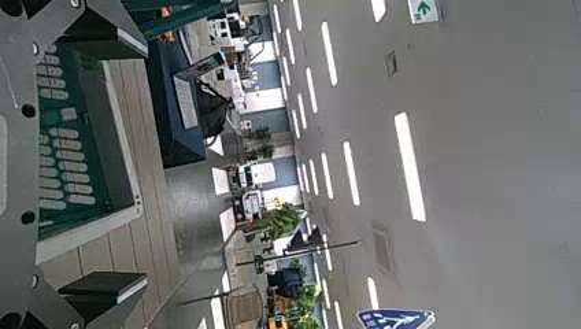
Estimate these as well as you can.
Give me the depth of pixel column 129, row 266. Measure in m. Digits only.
0.60
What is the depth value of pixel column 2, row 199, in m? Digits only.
0.09
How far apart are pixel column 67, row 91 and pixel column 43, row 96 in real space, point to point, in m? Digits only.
0.02
